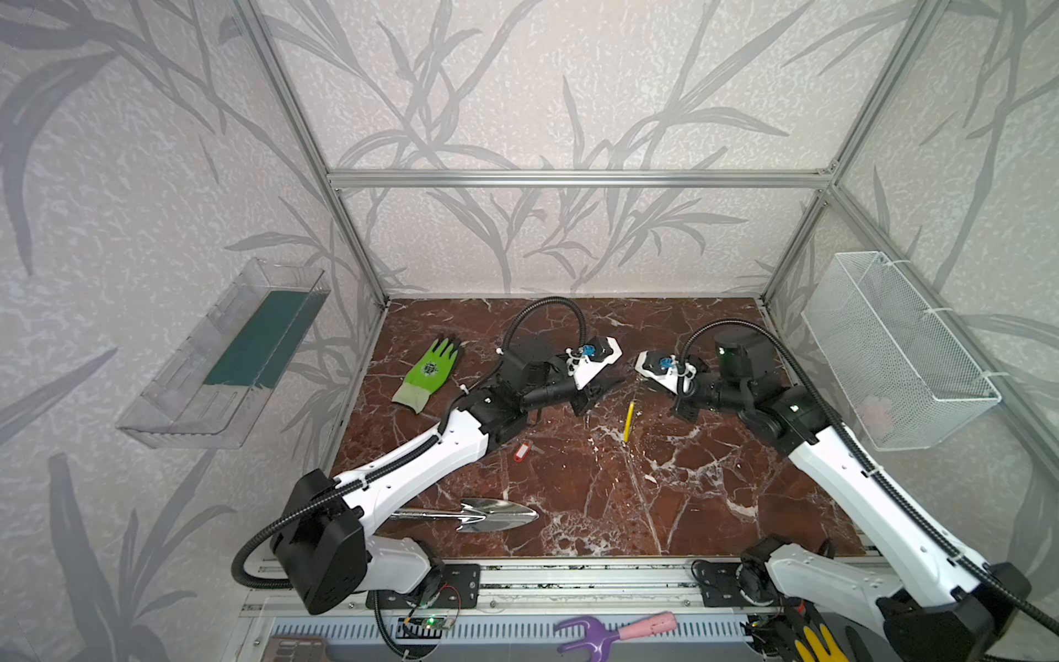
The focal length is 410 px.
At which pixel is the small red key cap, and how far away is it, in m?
(525, 449), 0.926 m
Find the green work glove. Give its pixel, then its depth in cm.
(430, 373), 104.8 cm
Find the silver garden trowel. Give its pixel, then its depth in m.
(474, 515), 0.837 m
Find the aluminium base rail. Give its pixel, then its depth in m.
(530, 587), 0.766 m
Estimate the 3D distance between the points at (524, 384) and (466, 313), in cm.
66.9
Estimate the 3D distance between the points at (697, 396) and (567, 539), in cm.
41.7
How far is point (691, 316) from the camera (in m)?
1.201
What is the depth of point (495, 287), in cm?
125.7
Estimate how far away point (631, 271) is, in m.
1.219
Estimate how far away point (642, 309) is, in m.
1.214
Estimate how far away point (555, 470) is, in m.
0.902
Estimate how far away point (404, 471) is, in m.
0.468
